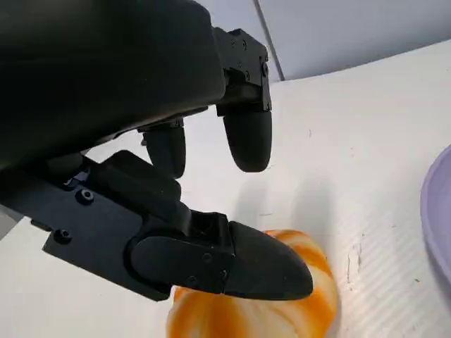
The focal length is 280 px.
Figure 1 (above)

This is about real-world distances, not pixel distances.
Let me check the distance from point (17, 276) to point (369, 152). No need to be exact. 432 mm
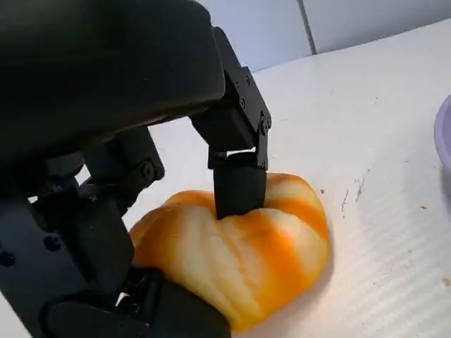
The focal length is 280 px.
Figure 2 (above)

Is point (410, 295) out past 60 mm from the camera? Yes
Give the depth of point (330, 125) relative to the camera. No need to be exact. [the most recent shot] 239 mm
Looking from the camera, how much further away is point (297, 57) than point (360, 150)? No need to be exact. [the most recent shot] 260 mm
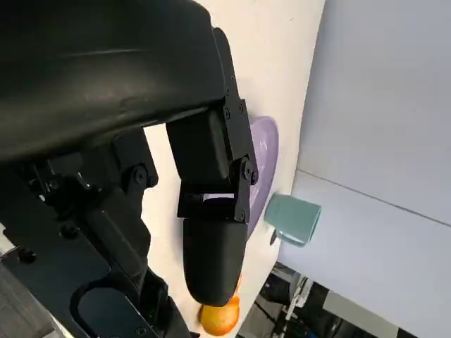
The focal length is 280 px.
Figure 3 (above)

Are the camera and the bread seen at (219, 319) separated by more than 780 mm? No
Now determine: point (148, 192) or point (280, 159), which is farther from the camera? Point (280, 159)
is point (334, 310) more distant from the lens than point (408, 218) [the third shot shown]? Yes
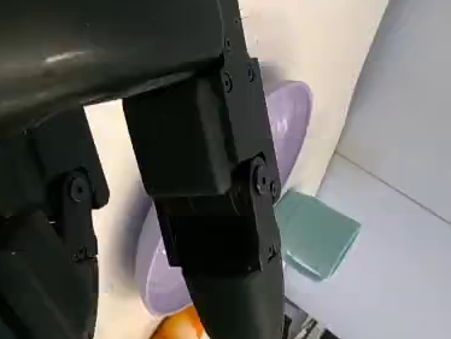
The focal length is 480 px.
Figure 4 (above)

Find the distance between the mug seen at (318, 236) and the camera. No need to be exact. 551 mm
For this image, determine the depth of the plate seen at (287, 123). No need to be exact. 395 mm
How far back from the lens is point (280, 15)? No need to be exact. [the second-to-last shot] 327 mm
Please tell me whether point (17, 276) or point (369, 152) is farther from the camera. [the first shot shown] Point (17, 276)
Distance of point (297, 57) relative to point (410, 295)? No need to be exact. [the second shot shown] 422 mm
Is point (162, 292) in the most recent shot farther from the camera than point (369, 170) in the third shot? No
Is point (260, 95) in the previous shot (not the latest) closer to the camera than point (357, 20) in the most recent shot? Yes
